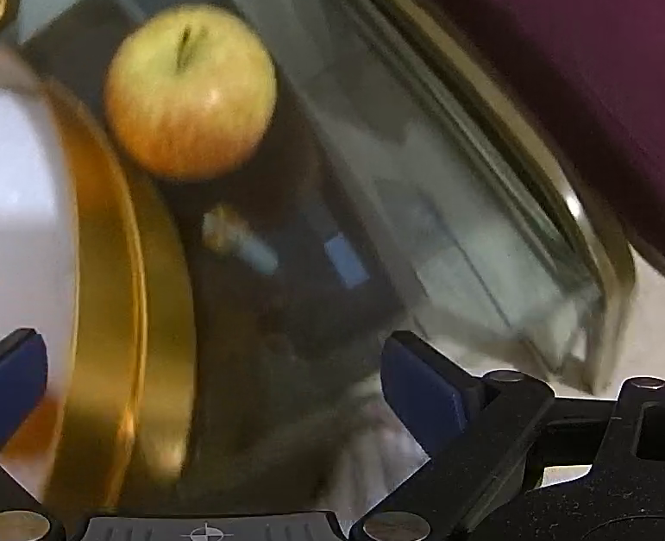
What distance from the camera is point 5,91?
1.113ft

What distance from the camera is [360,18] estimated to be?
35.9cm

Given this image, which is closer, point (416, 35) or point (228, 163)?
point (228, 163)

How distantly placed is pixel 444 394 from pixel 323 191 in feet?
0.702

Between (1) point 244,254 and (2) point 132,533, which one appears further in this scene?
(1) point 244,254

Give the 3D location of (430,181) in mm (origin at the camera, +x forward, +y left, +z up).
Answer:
(309, -48, 42)

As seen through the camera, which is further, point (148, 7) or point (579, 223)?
point (148, 7)

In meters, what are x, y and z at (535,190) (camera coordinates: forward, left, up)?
(0.303, -0.100, 0.037)

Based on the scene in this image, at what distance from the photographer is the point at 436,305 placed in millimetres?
284

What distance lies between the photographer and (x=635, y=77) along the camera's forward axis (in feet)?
0.880

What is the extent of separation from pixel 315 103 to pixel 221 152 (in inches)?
3.42

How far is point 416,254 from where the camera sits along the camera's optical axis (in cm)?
29.4

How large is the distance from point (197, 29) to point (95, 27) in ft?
0.621

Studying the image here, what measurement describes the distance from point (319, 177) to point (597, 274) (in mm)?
149

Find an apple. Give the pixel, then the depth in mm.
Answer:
[192, 91], 255 mm

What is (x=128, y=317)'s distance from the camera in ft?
0.713

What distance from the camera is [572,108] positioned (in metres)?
0.282

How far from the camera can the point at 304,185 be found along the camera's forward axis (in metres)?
0.311
